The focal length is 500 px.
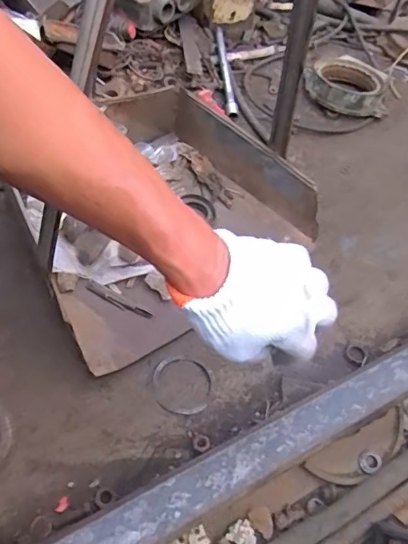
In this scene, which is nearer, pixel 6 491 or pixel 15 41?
pixel 15 41

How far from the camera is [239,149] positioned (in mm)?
721

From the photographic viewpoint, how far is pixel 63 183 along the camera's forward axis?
1.094 ft

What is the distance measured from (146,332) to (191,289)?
0.821 ft

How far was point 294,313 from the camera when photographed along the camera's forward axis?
377 millimetres

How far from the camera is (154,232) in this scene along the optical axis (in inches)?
13.40

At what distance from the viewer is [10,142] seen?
0.322 meters

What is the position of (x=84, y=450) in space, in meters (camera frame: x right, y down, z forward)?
(-0.121, 0.179, 0.509)

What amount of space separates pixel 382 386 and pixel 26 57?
420 mm

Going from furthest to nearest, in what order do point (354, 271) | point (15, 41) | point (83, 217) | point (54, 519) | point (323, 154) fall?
point (323, 154) → point (354, 271) → point (54, 519) → point (83, 217) → point (15, 41)

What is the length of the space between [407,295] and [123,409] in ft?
1.329

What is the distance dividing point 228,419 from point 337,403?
12.8cm

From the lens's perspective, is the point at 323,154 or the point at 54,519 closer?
the point at 54,519

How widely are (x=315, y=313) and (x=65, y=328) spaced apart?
1.013 feet

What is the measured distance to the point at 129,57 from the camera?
87.4cm

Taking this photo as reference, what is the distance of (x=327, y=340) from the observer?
0.620 m

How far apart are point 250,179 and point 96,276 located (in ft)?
0.898

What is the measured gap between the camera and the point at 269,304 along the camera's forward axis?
1.219 ft

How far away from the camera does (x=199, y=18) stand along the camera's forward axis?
99.5cm

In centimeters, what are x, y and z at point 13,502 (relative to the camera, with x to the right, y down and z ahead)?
(-17.8, 21.4, 47.4)

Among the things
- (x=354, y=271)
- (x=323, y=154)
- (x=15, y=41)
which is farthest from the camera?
(x=323, y=154)

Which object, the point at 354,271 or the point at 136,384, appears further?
the point at 354,271

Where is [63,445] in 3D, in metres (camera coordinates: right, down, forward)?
(-0.141, 0.174, 0.509)
